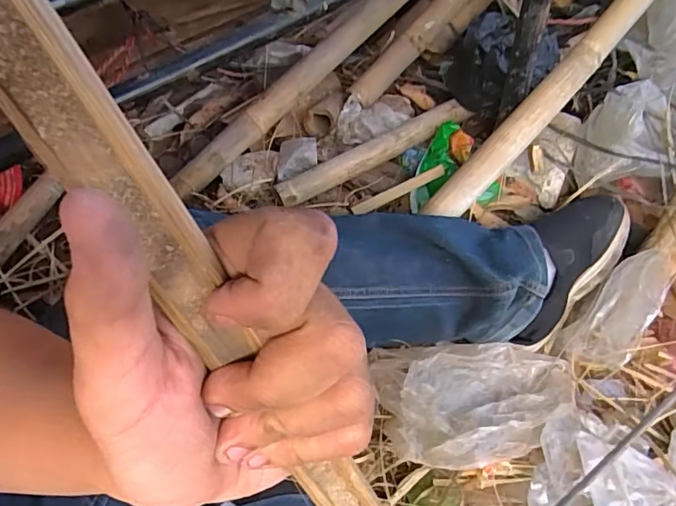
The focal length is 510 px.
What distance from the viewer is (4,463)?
8.76 inches

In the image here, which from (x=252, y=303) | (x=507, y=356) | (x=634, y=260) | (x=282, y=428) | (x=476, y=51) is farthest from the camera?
(x=476, y=51)

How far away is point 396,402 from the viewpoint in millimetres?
533

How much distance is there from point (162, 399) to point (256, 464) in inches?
1.99

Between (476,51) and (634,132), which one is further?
(476,51)

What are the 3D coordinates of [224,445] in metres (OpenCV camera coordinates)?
(-0.033, 0.057, 0.151)

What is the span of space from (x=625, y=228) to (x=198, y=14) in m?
0.766

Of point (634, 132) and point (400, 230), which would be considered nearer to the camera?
point (400, 230)

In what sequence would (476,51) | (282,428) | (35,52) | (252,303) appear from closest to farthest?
(35,52)
(252,303)
(282,428)
(476,51)

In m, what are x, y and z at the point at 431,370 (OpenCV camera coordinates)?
(0.103, 0.130, 0.571)

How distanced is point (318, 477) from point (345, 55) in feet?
2.567

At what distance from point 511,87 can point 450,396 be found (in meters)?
0.419

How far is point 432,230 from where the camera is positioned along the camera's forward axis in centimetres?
59.9

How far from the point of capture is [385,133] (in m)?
0.788

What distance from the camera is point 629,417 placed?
56.5 centimetres

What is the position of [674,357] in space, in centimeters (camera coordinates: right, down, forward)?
(39.6, 12.3, 60.5)

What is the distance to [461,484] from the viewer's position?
1.677 ft

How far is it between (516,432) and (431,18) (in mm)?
678

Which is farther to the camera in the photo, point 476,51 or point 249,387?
point 476,51

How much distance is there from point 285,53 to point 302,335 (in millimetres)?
882

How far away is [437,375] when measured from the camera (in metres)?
0.571

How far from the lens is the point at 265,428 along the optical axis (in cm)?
14.9

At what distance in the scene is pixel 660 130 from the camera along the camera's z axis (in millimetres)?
727
